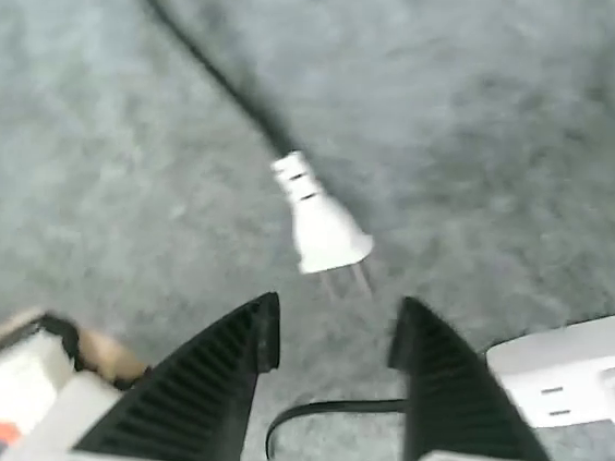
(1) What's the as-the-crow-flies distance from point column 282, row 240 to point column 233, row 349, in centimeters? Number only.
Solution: 6.9
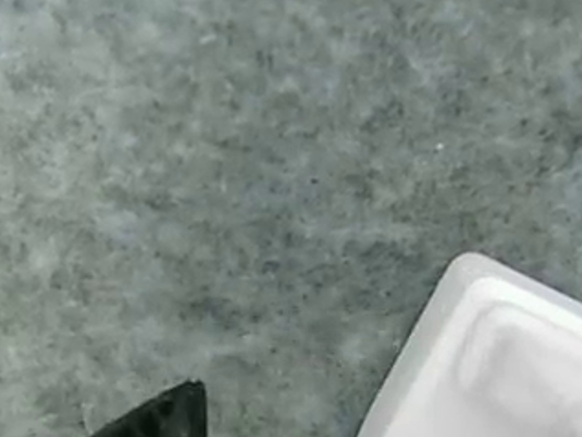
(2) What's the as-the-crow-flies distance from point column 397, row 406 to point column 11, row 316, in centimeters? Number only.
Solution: 6.3
